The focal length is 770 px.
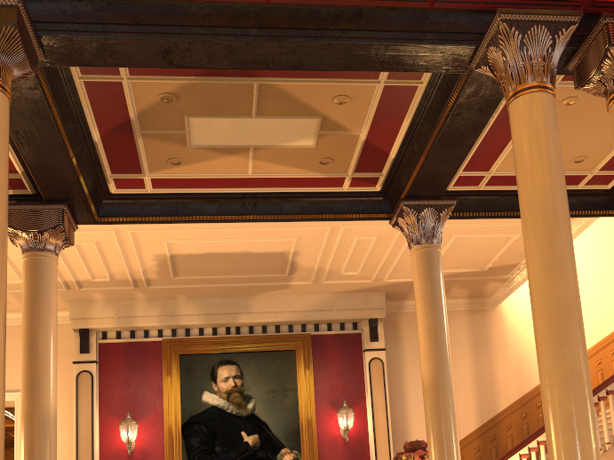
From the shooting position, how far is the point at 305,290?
43.2 feet

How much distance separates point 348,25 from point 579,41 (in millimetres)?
1879

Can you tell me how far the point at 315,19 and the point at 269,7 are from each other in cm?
35

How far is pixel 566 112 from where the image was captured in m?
8.05

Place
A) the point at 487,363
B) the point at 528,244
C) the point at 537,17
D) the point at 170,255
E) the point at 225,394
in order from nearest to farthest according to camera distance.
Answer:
the point at 528,244
the point at 537,17
the point at 170,255
the point at 225,394
the point at 487,363

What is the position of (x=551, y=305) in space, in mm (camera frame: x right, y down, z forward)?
(1724, 517, 5370)

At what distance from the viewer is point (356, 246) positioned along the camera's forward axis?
1142cm

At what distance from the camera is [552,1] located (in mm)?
6434

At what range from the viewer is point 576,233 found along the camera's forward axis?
36.3 feet

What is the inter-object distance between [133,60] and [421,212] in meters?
3.86

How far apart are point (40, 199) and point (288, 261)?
13.0ft

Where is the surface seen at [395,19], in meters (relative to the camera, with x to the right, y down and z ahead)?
(0.67, -1.58, 6.36)

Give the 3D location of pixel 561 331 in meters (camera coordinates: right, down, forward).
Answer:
(1.78, 0.69, 5.28)

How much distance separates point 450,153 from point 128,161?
131 inches

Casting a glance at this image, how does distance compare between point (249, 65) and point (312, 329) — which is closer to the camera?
point (249, 65)

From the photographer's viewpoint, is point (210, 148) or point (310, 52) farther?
point (210, 148)

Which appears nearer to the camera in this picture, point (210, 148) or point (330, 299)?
point (210, 148)

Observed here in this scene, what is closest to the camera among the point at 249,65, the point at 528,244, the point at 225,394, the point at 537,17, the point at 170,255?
the point at 528,244

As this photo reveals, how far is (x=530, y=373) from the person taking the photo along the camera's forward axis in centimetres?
1384

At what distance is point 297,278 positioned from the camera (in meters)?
12.6

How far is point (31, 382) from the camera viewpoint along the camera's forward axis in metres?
7.89

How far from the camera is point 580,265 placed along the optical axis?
14.8 m

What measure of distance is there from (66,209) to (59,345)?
5.37 meters
